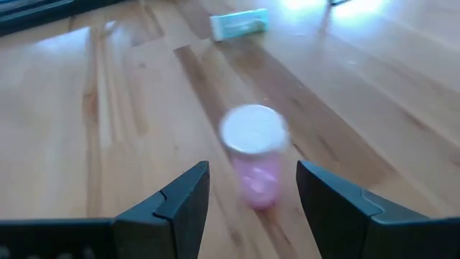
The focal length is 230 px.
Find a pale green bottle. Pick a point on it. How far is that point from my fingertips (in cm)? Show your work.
Where the fingertips would meet: at (257, 169), depth: about 10.9 cm
Pale green bottle: at (239, 24), depth: about 25.9 cm
Ahead = object depth - fingertip depth = 25.9 - 10.9 = 15.0 cm
Right of the fingertips: about -0.5 cm
Down from the fingertips: about -13.5 cm
Total distance = sqrt(ahead^2 + right^2 + down^2) = sqrt(15.0^2 + (-0.5)^2 + (-13.5)^2) = 20.2 cm
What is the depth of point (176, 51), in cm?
26.4
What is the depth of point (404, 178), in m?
0.134
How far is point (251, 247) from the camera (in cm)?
12.2
